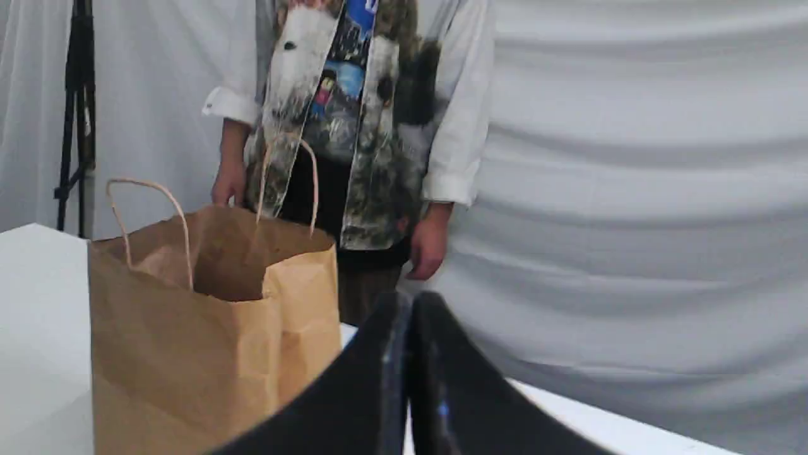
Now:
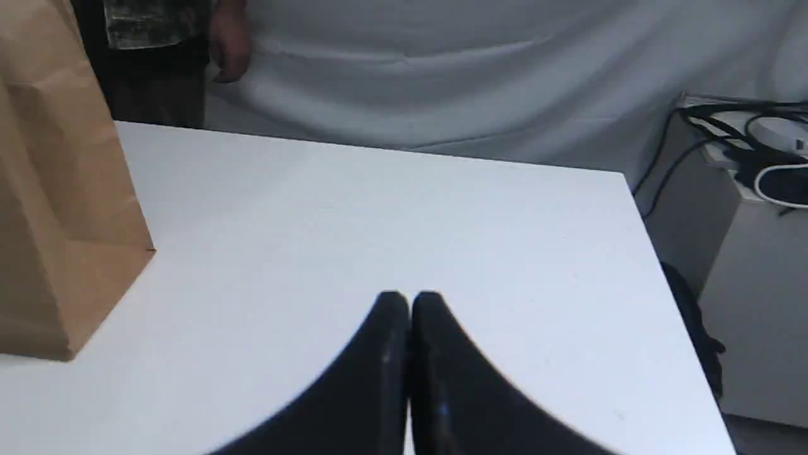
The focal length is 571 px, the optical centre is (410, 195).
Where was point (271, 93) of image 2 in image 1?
[453, 287]
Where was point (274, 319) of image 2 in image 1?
out of view
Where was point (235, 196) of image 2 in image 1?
hidden
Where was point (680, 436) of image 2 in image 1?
out of view
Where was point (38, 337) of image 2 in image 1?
out of view
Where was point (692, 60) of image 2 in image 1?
out of view
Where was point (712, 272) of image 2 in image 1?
out of view
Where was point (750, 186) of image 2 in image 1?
out of view
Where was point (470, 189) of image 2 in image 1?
out of view
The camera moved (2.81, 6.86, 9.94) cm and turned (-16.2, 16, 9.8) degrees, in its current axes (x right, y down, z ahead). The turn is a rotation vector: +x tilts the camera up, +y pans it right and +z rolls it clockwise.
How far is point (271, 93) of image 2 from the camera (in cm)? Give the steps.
Match in image 1: (453, 287)
Lens distortion: small
With the camera's turn undone = (453, 287) rotated by (16.2, -16, -9.8) degrees = (293, 129)
Shift in y = 129 - 93 = 36 px
Pixels from centre = 129 - 195 = -66 px
Depth = (focal length * move down - pixels from centre * move ahead) / shift = (571 * 6.86 - (-66) * 9.94) / 36 = (3917.06 - (-656.04)) / 36 = 4573.1 / 36 = 127.0 cm
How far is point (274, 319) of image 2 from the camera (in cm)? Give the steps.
Match in image 1: out of view, so can't triangulate
Depth by eye: about 52.2 cm
